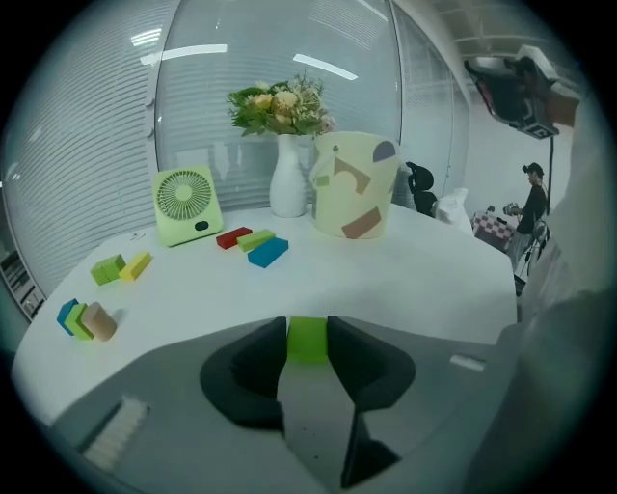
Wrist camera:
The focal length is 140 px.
depth of the point at 189,289
[m] Depth: 0.139 m.
Depth reading at the small green desk fan at 185,205, in m? I'd estimate 0.233 m.
Please tell me the depth of the cream container at 353,185 as seen from the camera. [m] Approximately 0.225 m.
Say the depth of the point at 356,125. [m] 0.499 m.
Tell me if the point at 372,242 is beyond 0.1 m from the camera. Yep.
